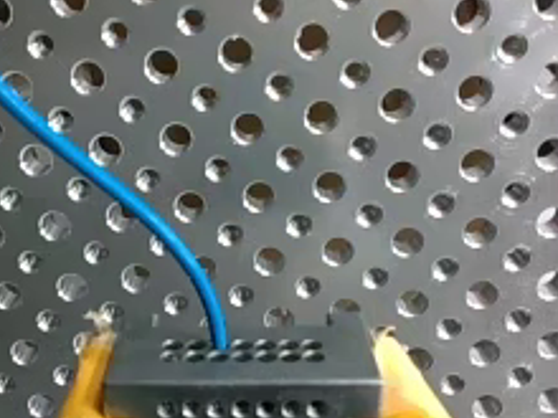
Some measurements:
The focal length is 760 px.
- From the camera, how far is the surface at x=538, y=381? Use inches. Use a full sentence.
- The surface at x=538, y=381 lies at roughly 9 in from the camera.
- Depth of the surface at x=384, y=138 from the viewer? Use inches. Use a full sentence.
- The camera is separated from the surface at x=384, y=138 by 8 in.
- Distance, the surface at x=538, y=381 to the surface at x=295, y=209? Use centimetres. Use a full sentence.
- In the real scene, the surface at x=538, y=381 and the surface at x=295, y=209 are separated by 10 cm, point to point.
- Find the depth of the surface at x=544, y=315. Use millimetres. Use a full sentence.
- Seen from the camera, the surface at x=544, y=315 lies at a depth of 233 mm.
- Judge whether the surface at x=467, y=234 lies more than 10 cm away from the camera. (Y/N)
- Y
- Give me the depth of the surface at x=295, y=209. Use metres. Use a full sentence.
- In this image, the depth of the surface at x=295, y=209 is roughly 0.22 m.
